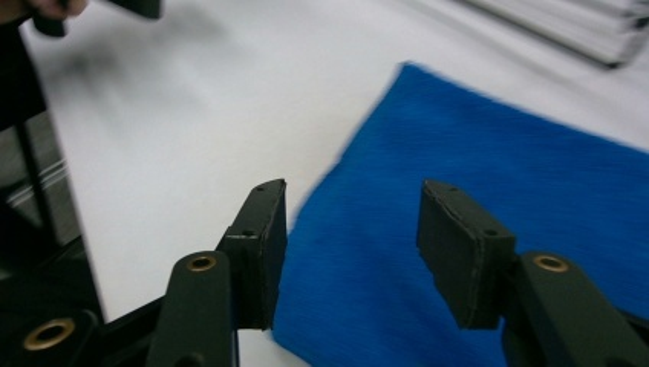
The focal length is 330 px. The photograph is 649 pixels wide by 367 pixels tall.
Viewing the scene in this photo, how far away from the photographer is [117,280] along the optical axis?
182 mm

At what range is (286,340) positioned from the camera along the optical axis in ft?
0.480

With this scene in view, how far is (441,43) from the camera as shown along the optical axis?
0.246m

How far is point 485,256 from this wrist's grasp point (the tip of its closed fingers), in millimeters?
51

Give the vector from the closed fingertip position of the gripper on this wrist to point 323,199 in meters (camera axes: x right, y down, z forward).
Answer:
(-0.009, 0.002, 0.070)

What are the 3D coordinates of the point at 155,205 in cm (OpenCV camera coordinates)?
(-10.5, 1.4, 20.6)

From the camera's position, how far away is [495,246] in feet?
0.223

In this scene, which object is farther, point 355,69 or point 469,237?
point 355,69

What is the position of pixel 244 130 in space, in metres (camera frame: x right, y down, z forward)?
(-0.055, -0.036, 0.230)

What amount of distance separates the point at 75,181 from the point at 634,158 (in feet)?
1.094

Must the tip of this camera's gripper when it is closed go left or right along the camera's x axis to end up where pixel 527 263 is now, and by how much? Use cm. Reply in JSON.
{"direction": "right", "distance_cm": 3.1}

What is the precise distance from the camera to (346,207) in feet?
0.582

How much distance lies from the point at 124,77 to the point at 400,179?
0.846ft

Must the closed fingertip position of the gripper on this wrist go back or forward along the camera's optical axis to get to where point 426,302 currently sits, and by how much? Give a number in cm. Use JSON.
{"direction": "forward", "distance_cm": 3.2}

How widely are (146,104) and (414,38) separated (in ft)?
0.709

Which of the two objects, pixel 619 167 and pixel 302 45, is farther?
pixel 302 45

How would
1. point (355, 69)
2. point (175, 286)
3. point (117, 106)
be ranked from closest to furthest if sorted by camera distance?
point (175, 286)
point (355, 69)
point (117, 106)

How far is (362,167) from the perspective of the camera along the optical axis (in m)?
0.190

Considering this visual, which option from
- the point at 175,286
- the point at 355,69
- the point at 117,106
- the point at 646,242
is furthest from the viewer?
the point at 117,106

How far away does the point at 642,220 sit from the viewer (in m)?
0.151

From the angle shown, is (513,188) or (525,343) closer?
(525,343)

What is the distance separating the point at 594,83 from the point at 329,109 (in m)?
0.164

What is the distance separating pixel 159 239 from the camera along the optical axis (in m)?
0.192

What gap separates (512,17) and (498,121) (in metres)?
0.116

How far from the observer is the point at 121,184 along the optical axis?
0.725 ft

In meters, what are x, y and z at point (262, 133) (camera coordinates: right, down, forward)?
(-0.041, -0.033, 0.225)

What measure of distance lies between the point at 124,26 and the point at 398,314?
0.377 m
